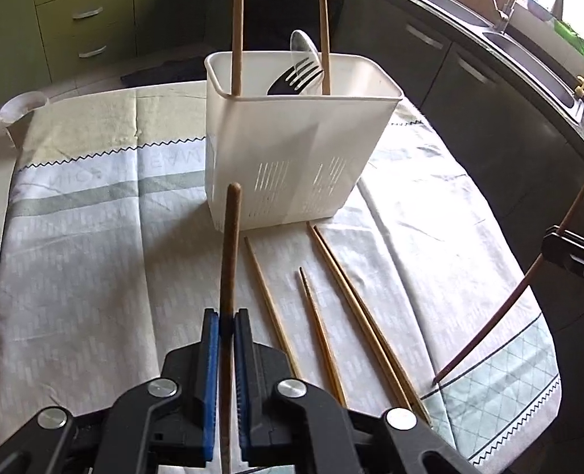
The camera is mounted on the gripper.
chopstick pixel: (229, 295)
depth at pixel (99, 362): 236 mm
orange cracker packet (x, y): not found
